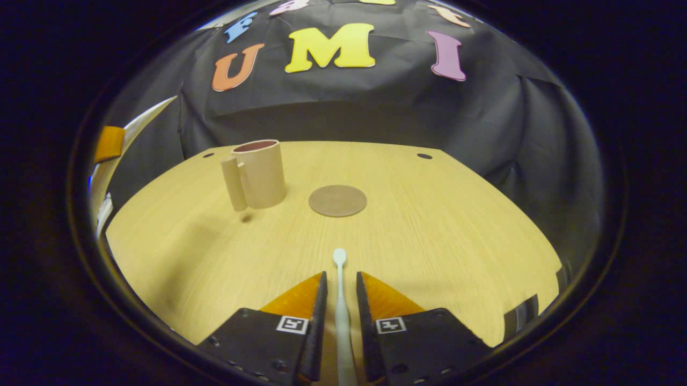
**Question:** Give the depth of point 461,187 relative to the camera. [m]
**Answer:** ~0.373 m.

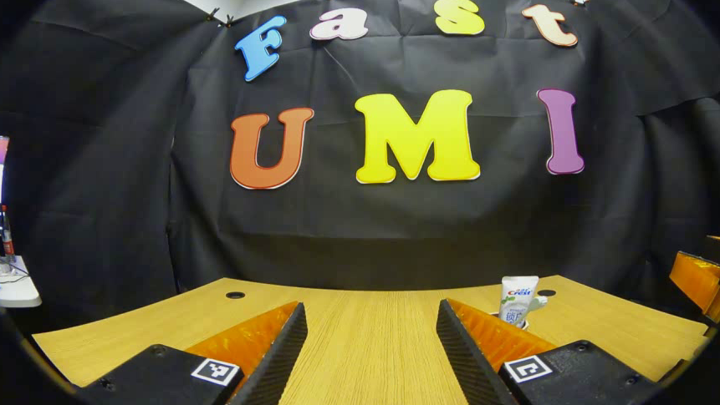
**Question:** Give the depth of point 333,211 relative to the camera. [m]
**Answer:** ~0.539 m.

